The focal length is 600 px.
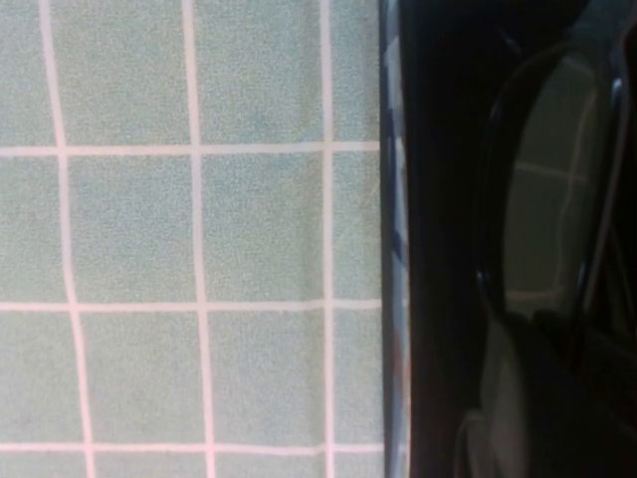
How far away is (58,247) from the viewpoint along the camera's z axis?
7.37 inches

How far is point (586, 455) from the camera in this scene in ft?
0.234

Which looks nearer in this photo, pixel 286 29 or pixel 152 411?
pixel 286 29

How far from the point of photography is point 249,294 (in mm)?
189

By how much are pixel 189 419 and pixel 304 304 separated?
0.053 metres

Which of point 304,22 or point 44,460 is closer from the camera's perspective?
point 304,22

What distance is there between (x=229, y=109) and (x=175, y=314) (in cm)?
6.6

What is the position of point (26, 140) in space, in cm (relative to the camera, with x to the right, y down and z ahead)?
(-8.6, -3.3, 18.2)

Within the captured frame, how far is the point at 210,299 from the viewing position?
0.621 feet

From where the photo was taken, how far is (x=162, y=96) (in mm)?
179

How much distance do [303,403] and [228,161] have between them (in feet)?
0.263

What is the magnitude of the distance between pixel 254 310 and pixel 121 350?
44 mm

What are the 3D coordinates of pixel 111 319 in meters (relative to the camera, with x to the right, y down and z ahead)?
(-0.064, 0.021, 0.191)

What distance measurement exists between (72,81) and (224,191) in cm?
5.4

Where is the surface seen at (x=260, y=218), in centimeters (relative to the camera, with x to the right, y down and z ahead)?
(-1.7, -1.0, 18.4)

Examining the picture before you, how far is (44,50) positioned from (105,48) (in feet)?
0.058

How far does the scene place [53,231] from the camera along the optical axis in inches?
7.33

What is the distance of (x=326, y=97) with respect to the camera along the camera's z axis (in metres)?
0.178

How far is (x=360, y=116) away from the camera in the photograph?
0.586ft

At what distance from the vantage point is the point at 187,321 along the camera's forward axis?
0.625 ft
